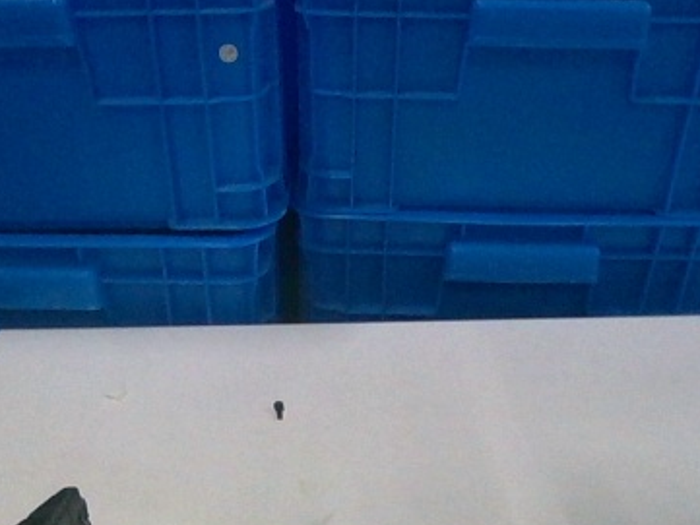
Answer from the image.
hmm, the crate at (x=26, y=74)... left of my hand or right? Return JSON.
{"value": "left"}
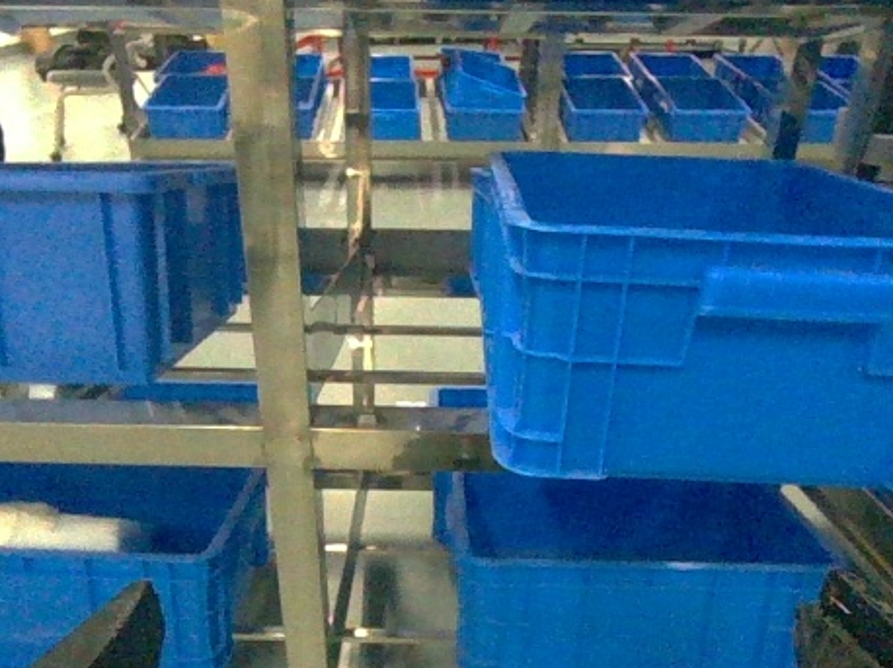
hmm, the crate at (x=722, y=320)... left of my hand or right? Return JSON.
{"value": "right"}
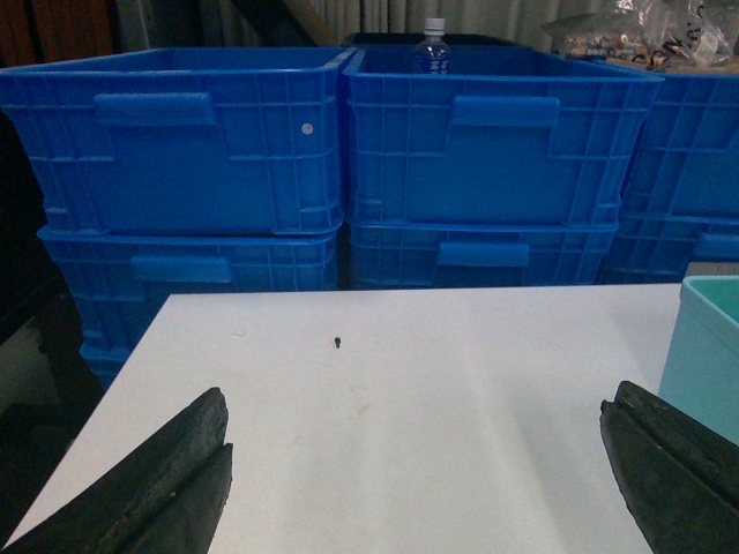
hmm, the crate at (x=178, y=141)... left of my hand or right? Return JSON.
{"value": "left"}
